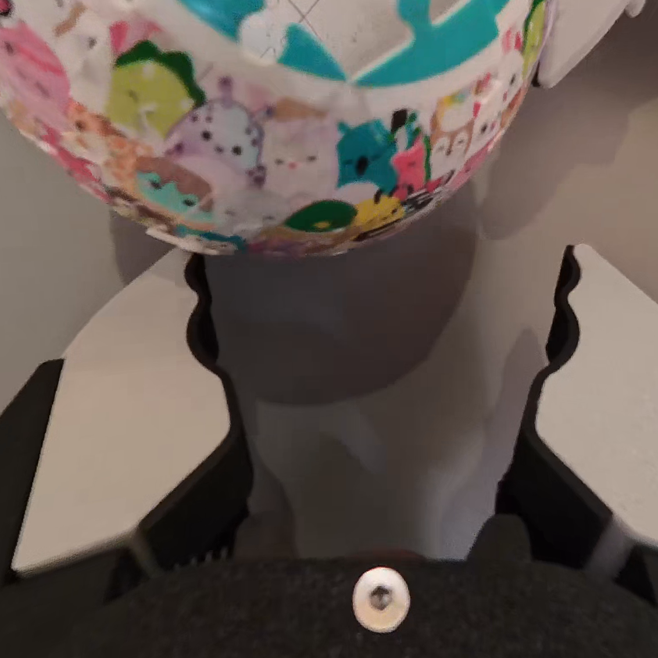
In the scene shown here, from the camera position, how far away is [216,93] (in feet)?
0.21

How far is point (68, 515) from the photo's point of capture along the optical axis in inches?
2.70

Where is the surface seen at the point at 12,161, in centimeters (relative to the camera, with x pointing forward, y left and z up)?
(16.9, 10.6, 5.9)

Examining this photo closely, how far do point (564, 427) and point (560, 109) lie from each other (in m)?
0.17

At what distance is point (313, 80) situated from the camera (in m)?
0.06

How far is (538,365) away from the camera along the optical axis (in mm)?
169

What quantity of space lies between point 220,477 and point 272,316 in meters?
0.10

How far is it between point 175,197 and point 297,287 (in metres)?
0.09

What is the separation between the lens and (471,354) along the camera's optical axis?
0.17 metres

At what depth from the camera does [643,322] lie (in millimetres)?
86

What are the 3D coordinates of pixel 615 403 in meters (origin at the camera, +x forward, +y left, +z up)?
(0.072, -0.047, -0.012)

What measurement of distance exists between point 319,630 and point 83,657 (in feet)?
0.07

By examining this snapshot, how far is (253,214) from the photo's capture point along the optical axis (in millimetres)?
82

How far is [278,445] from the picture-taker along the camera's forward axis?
16.1cm

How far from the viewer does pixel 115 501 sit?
6.9 cm

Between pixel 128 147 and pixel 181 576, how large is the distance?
58 millimetres

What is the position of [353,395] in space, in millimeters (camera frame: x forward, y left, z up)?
(164, -10, -22)

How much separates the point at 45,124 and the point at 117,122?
17 millimetres
